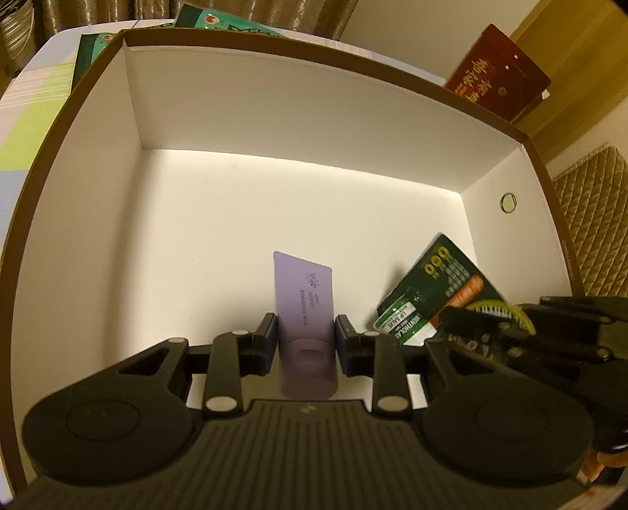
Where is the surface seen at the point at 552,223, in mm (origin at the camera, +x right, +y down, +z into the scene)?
(210, -22, 186)

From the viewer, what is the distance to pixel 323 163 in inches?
9.94

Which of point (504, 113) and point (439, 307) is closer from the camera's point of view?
point (439, 307)

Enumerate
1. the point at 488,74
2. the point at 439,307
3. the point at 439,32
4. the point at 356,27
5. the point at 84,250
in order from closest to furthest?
1. the point at 84,250
2. the point at 439,307
3. the point at 488,74
4. the point at 439,32
5. the point at 356,27

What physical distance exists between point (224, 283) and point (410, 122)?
18.4 centimetres

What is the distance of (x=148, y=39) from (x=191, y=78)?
0.042 m

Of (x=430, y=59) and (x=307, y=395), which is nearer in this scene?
(x=307, y=395)

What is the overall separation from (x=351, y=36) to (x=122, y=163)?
1.158 m

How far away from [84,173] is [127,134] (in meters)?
0.071

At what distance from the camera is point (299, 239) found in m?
0.225

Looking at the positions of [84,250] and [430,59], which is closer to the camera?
[84,250]

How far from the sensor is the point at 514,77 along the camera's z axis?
238 mm

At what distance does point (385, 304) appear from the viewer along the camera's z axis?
8.07 inches

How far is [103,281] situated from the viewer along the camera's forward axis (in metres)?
0.155

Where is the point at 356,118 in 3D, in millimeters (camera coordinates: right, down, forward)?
(36, -98, 200)

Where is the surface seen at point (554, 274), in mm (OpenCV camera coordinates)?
(209, 21, 182)

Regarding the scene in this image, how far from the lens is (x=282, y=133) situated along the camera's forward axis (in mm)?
213

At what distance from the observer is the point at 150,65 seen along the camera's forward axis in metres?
0.137

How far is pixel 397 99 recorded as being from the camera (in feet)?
0.594

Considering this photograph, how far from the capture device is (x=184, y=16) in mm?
227

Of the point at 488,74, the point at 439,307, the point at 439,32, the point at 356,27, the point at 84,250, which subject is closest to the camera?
the point at 84,250

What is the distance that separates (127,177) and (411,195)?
257 mm

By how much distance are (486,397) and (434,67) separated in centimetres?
77.6
